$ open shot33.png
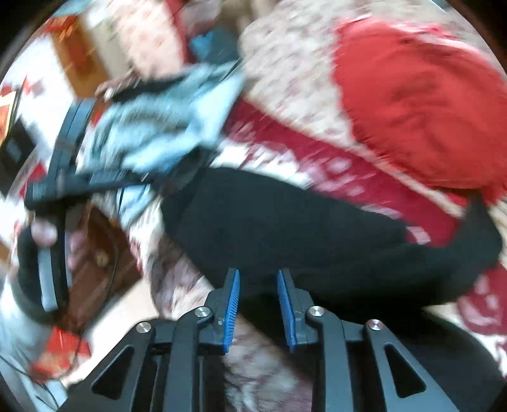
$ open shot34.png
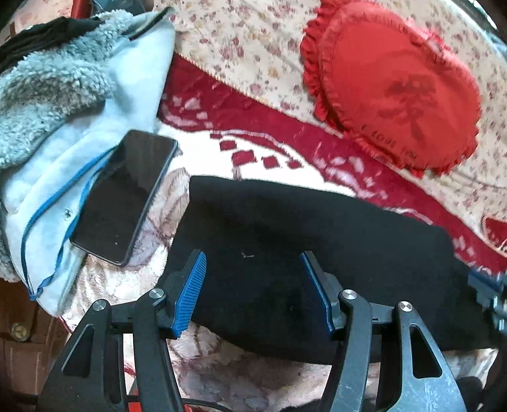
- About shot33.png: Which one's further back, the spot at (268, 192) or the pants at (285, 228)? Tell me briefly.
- The spot at (268, 192) is deeper.
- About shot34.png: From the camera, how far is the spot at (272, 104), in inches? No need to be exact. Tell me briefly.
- 15 in, roughly.
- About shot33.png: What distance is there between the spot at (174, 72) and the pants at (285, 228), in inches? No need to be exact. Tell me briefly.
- 54 in
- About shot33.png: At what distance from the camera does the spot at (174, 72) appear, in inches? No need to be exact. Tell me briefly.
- Approximately 36 in.
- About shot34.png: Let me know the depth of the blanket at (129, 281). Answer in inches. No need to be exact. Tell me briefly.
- About 6 in.
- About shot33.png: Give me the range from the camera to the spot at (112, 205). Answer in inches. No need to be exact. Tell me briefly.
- Roughly 16 in.
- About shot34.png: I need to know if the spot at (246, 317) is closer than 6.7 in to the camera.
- yes
